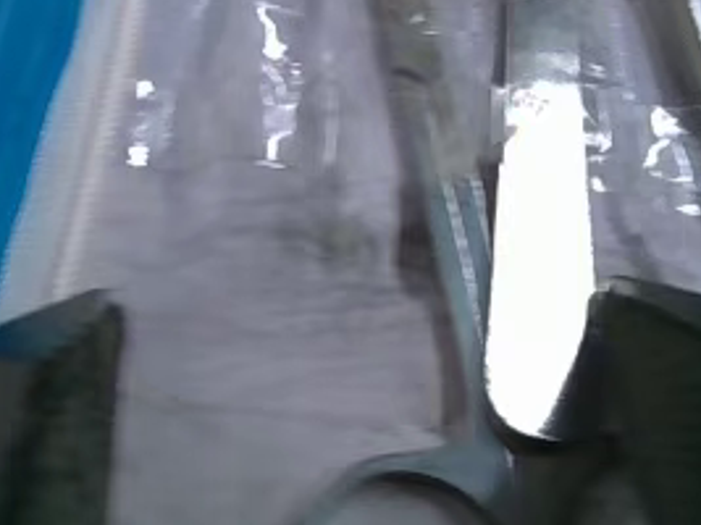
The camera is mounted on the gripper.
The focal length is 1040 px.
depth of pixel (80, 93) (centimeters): 11
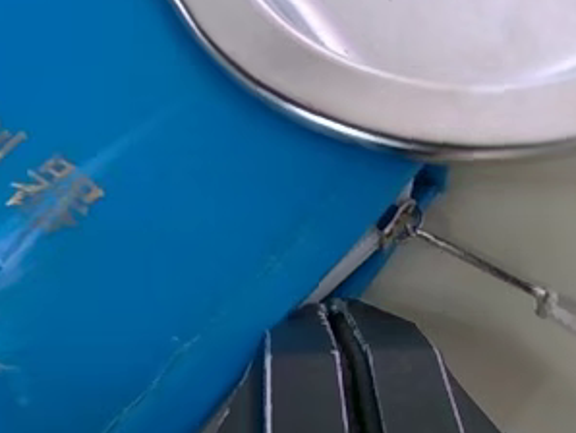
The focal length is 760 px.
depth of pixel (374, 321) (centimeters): 9
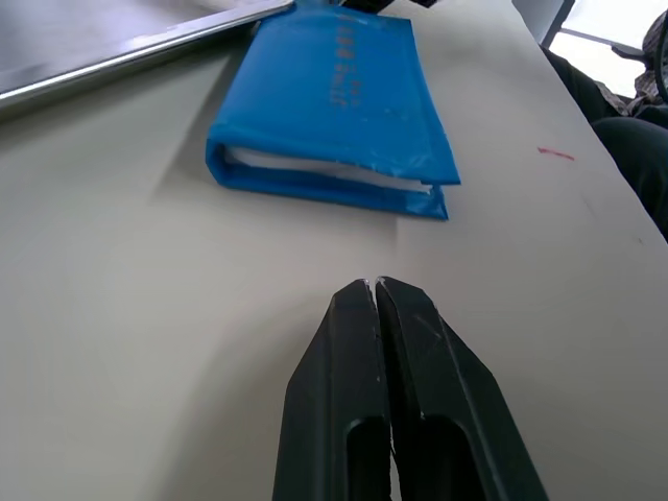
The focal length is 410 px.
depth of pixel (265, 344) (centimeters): 11
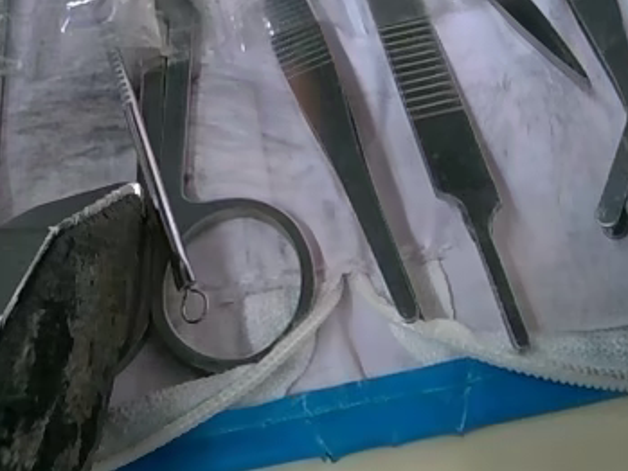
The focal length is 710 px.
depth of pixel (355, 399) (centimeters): 9
